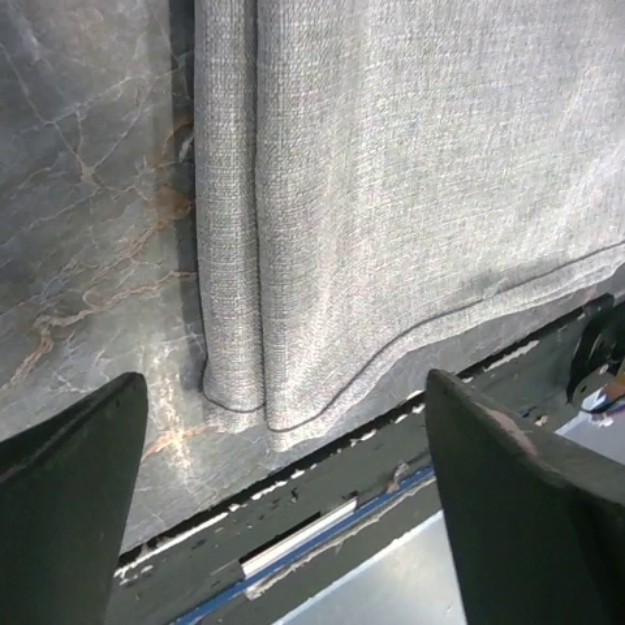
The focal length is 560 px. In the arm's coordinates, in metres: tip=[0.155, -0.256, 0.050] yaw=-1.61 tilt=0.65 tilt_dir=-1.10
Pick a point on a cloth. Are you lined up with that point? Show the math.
Cloth: pixel (432, 133)
Going straight down, the gripper lands at: (231, 333)
Error right in the picture ≈ 0.086 m
Error up in the picture ≈ 0.042 m
Picture right, in the arm's axes = (cos(yaw), sin(yaw)) = (cos(-1.61), sin(-1.61)) = (-0.039, -0.999)
Picture up, in the arm's axes = (-sin(yaw), cos(yaw)) = (0.999, -0.039)
Move = error right * picture right + error up * picture up = 0.086 * (-0.039, -0.999) + 0.042 * (0.999, -0.039) = (0.039, -0.088) m
Goal = tip + move = (0.155, -0.256) + (0.039, -0.088) = (0.194, -0.344) m
Distance to move = sqrt(0.039^2 + (-0.088)^2) = 0.096 m
Lined up (within 0.02 m)? 0.096 >= 0.02, so no
